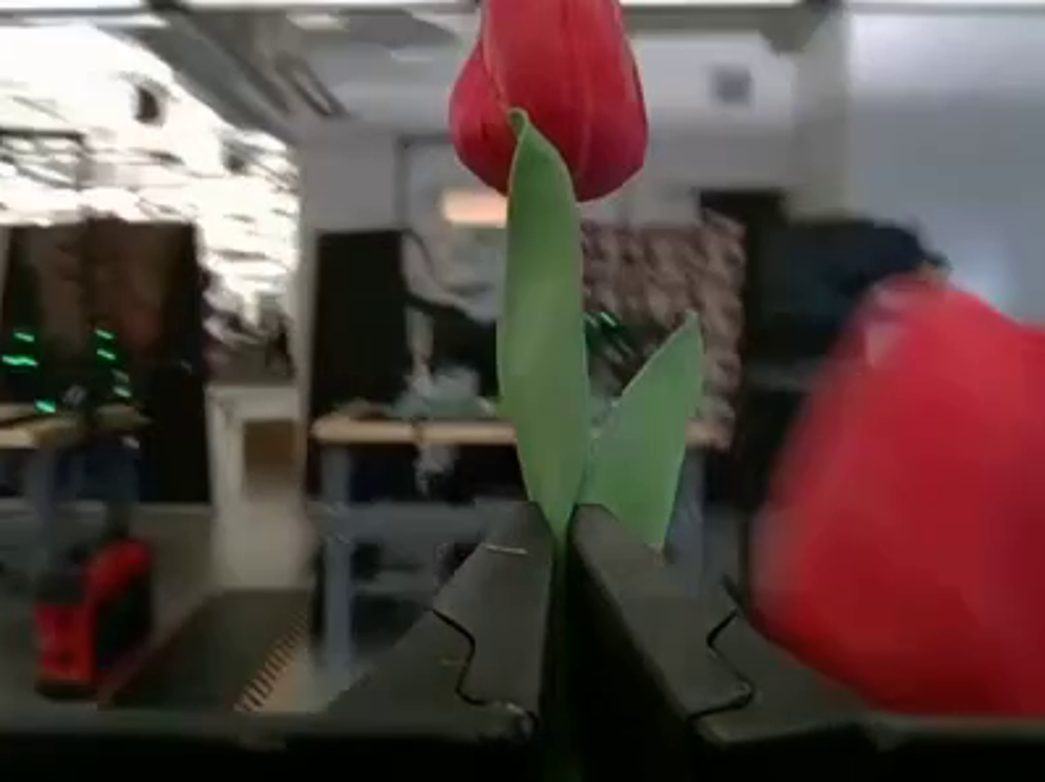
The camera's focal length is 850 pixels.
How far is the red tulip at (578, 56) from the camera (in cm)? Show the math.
True span ~ 2.3 cm
Edges: (475, 47), (635, 61)
Span in pixels = sqrt((635 - 475)**2 + (61 - 47)**2) = 161 px
Distance = focal length * true span / span in pixels = 850 * 2.3 / 161 = 12.1 cm
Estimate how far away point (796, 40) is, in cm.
457.8
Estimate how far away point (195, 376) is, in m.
4.646
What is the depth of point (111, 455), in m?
3.204
